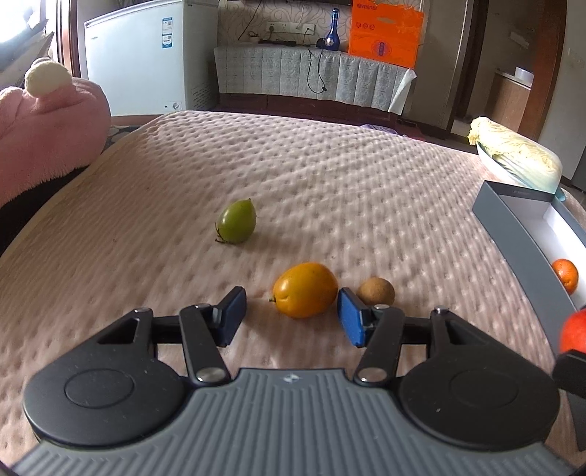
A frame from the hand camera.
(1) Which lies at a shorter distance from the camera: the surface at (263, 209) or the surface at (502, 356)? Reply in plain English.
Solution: The surface at (502, 356), it seems.
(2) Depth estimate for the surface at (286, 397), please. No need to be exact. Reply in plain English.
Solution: It's about 5 cm away.
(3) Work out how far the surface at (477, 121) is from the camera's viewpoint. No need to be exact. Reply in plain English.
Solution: Roughly 38 cm from the viewpoint.
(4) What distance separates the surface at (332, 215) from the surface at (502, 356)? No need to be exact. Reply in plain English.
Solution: I get 20 cm.
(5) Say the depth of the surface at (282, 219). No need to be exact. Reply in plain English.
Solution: The depth is 23 cm.
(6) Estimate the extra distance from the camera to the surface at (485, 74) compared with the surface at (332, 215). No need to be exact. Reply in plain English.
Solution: 208 cm farther.
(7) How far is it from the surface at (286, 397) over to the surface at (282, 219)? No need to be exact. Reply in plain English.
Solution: It comes to 19 cm.
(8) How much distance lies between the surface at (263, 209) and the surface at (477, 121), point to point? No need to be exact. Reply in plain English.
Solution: ~43 cm
